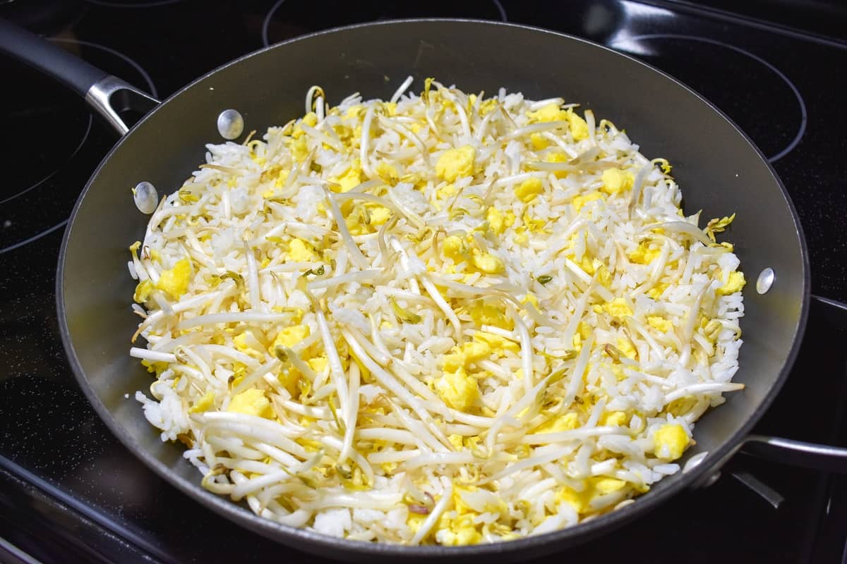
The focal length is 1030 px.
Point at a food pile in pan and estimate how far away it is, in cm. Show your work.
Position in the image: (435, 319)
Edge pixels: (142, 319), (740, 314)
Size in pixels = sqrt((740 - 142)**2 + (319 - 314)**2) = 598 px
Actual size ~ 24.5 cm
Distance from the camera = focal length * actual size / size in pixels = 1030 * 24.5 / 598 = 42.2 cm
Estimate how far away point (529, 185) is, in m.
0.465
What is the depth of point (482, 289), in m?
0.415
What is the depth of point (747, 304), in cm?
43.6
